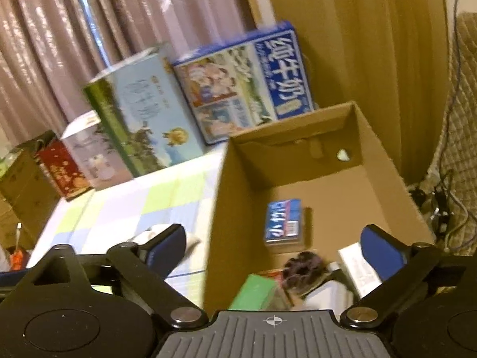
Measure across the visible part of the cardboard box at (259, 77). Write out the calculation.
True size: about 27.6 cm
Opposite edges: (188, 102), (302, 63)
Size in pixels = sqrt((302 - 188)^2 + (102 - 63)^2) = 120 px
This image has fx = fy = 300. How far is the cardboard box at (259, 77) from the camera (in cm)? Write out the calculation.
Distance = focal length * true size / size in pixels = 300 * 27.6 / 120 = 69.0 cm
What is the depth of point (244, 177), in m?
0.522
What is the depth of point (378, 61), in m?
0.770
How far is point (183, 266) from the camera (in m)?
0.458
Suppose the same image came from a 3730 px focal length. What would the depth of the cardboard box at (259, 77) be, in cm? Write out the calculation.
Distance = focal length * true size / size in pixels = 3730 * 27.6 / 120 = 857.9 cm
